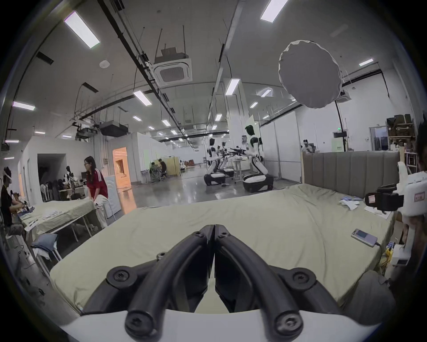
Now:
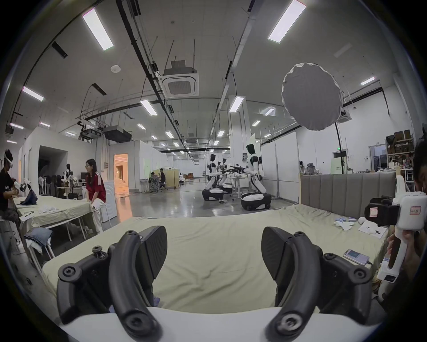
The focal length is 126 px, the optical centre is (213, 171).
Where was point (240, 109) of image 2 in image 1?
[236, 91]
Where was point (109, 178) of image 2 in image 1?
[110, 173]
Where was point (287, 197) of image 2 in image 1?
[289, 178]
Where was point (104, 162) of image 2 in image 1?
[104, 158]
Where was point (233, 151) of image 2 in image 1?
[232, 134]
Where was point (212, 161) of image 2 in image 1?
[211, 145]
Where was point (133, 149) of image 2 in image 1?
[131, 142]
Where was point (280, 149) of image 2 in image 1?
[280, 129]
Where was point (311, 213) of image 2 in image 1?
[315, 192]
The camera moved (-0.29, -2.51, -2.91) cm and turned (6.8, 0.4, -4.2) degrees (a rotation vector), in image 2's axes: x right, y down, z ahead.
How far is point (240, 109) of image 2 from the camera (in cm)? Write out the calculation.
Match in image 1: (236, 91)
Lens distortion: too large to triangulate
Estimated depth ~ 657.1 cm
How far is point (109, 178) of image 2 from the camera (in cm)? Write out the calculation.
Match in image 1: (110, 173)
Lens distortion: too large to triangulate
Estimated depth ~ 607.6 cm
